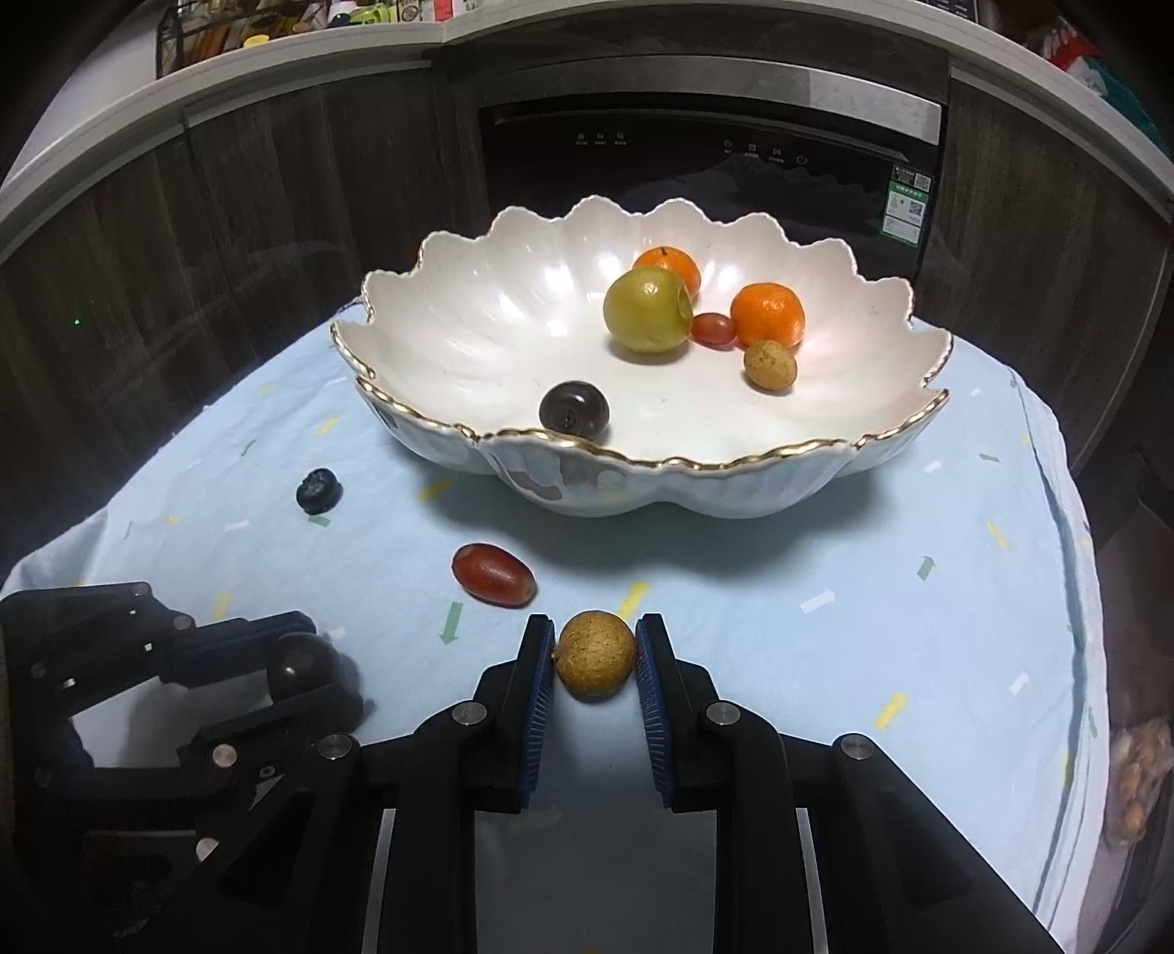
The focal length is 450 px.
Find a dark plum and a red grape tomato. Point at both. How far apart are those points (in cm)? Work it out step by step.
Dark plum: pixel (574, 409), depth: about 17.6 cm
Red grape tomato: pixel (492, 574), depth: about 14.2 cm
Gap across the image: about 6.6 cm
Depth gap = 17.6 - 14.2 = 3.4 cm
Straight-line distance = sqrt(gap across the image^2 + depth gap^2) = sqrt(6.6^2 + 3.4^2) = 7.4 cm
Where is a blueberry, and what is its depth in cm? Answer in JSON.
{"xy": [318, 490], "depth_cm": 17.5}
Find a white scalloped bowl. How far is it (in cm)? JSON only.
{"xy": [661, 492], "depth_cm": 11.7}
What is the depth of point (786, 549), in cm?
15.5
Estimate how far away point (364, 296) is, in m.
0.19
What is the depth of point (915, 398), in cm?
12.7
